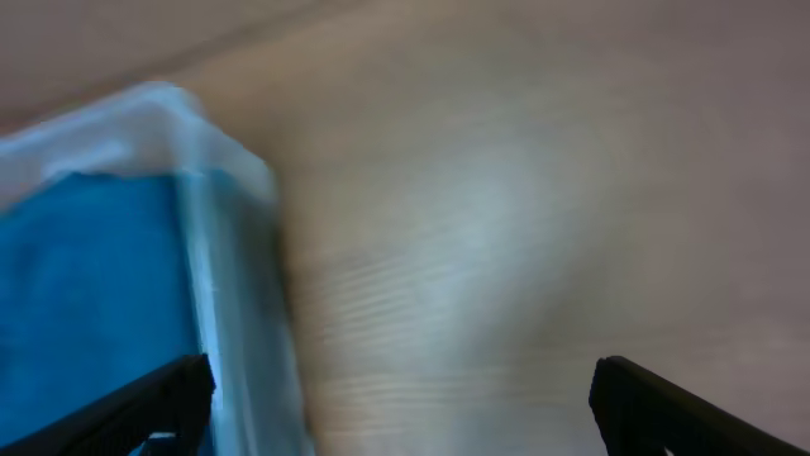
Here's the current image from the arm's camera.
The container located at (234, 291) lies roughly 0.245m from the fingertips.
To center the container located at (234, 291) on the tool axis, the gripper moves 0.126m to the left and 0.100m down.
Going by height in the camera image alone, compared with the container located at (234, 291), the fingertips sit lower.
